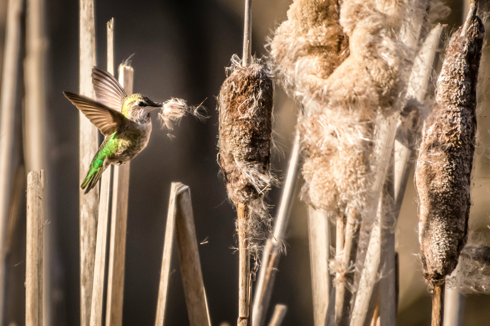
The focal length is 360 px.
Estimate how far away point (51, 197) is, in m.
0.32
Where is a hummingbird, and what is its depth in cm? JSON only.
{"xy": [114, 122], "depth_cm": 25.9}
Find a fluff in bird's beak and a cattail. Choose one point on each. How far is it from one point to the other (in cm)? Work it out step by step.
Fluff in bird's beak: pixel (177, 111), depth ≈ 28.3 cm
Cattail: pixel (247, 143), depth ≈ 21.7 cm
Gap in the image plane ≈ 6.1 cm
Depth gap = 28.3 - 21.7 = 6.6 cm
Straight-line distance = √(gap in the image plane² + depth gap²) = √(6.1² + 6.6²) = 9.0 cm
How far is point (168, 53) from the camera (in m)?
0.36
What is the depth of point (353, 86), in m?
0.20
